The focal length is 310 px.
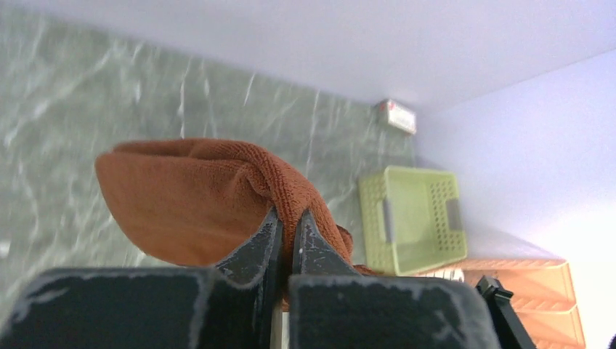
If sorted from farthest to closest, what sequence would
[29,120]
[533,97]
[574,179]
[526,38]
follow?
[533,97] → [574,179] → [526,38] → [29,120]

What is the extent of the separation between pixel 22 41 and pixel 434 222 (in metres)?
0.83

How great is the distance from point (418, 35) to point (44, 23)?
50.4 cm

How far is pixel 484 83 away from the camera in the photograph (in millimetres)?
683

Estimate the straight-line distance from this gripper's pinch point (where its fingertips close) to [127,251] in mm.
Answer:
321

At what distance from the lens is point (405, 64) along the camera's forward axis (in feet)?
1.89

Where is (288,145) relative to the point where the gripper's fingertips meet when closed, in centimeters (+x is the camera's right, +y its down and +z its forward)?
(-2.8, -7.4, 41.6)

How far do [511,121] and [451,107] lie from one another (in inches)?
5.82

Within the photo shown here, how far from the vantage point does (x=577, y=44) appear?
0.55 metres

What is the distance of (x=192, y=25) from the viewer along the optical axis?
1.389 ft

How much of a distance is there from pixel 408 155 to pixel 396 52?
336mm

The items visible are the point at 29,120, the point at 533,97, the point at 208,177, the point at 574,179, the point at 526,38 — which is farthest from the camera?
the point at 533,97

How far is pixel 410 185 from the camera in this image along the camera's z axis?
77.5 centimetres

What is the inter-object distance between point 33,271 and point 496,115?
2.840 feet

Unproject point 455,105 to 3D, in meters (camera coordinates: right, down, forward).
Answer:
(0.381, -0.181, 0.800)

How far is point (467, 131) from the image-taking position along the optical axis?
0.78 meters

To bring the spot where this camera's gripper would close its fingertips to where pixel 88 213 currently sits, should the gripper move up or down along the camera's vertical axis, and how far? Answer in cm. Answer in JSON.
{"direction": "down", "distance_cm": 2.5}

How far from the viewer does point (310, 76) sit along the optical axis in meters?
0.59

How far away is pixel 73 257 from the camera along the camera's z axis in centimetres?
34.5

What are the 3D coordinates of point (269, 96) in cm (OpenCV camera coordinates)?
(-6.8, -14.2, 55.7)

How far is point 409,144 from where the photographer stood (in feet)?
2.69

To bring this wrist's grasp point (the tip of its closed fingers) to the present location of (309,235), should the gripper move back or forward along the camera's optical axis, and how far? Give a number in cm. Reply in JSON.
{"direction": "back", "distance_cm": 4.6}

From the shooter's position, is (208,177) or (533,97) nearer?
(208,177)

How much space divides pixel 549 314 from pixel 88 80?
897 mm

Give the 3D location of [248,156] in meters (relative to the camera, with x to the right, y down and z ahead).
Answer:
(-0.029, -0.010, 0.155)

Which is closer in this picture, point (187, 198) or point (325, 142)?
point (187, 198)

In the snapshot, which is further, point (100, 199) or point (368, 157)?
point (368, 157)
